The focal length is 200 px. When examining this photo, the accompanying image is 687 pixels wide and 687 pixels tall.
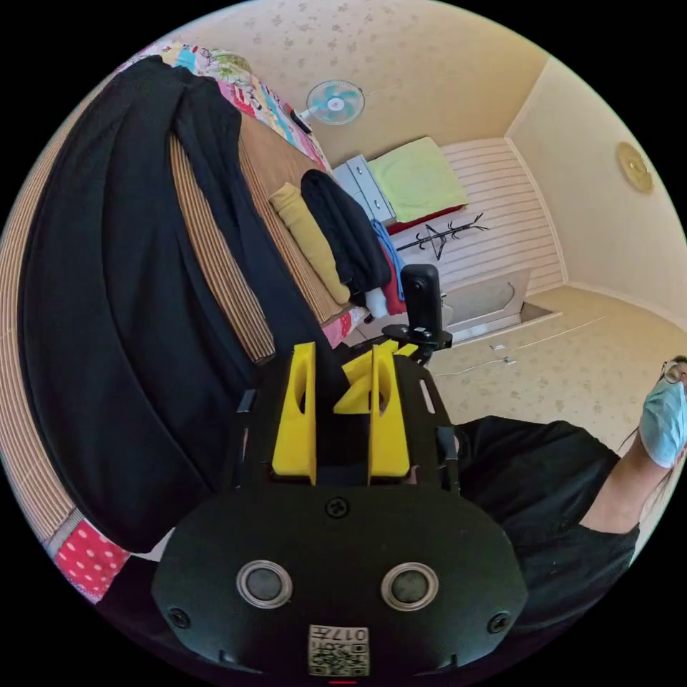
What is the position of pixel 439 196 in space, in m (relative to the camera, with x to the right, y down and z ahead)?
(1.009, -1.673, 1.664)

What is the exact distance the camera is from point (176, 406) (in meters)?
0.13

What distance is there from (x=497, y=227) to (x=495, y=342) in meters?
1.51

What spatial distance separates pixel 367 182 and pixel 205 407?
2.42m

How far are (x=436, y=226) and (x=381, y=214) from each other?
70.5cm

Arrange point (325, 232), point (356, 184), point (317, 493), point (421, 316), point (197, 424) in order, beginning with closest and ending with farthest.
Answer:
point (317, 493) → point (197, 424) → point (421, 316) → point (325, 232) → point (356, 184)

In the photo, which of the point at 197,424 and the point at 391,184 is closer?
the point at 197,424

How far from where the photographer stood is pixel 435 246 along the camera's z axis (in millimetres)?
2076

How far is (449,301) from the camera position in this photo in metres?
2.11

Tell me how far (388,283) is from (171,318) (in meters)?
0.65

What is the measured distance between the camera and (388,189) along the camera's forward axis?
1762 millimetres

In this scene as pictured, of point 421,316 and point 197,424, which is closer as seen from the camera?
point 197,424

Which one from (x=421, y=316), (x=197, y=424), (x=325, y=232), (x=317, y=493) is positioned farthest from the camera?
(x=325, y=232)

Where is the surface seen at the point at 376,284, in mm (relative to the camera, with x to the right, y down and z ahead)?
(92, -202, 586)

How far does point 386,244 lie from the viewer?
0.67 m

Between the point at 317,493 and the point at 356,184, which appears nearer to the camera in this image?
the point at 317,493

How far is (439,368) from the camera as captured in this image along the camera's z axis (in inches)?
62.88

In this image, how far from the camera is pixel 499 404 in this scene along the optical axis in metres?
0.93

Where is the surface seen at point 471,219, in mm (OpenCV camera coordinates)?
(1486, -1560, 1812)

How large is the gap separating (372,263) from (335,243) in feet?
0.38

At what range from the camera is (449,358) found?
5.451ft

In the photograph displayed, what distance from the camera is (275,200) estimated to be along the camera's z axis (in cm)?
39.2

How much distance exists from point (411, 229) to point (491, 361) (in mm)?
1728
